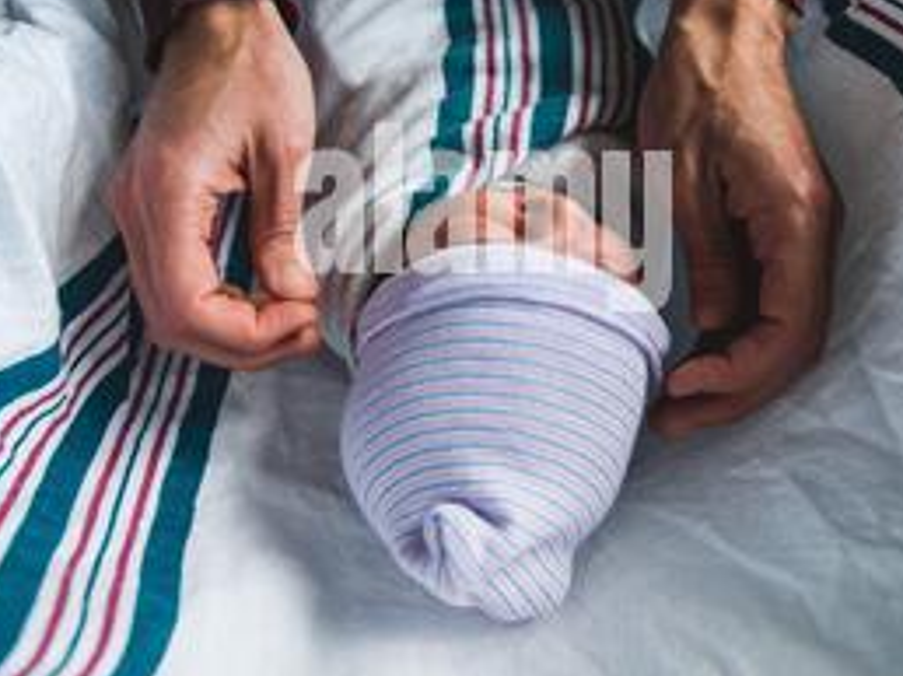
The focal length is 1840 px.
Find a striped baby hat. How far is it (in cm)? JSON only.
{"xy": [495, 418], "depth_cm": 70.3}
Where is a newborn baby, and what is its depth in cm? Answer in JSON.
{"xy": [477, 215], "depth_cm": 74.9}
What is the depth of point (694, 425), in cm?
76.0
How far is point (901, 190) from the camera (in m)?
0.761
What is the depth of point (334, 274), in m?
0.795
